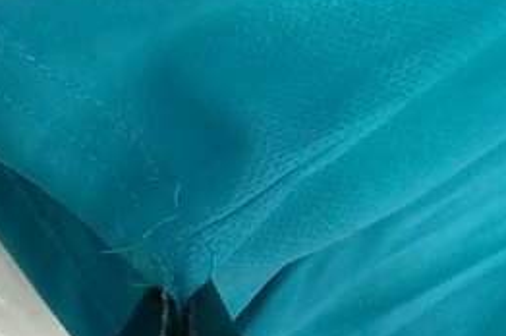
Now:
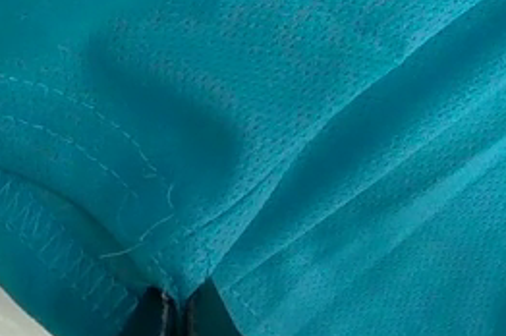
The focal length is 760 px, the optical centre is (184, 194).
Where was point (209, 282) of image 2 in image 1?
on the gripper
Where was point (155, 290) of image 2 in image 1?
on the gripper
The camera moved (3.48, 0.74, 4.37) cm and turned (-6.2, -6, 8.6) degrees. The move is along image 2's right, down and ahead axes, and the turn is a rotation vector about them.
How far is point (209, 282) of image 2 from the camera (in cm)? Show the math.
In image 1: it moves with the camera, so can't triangulate
Depth ≈ 14.7 cm
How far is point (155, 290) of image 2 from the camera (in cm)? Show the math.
In image 1: it moves with the camera, so can't triangulate
Depth ≈ 13.8 cm
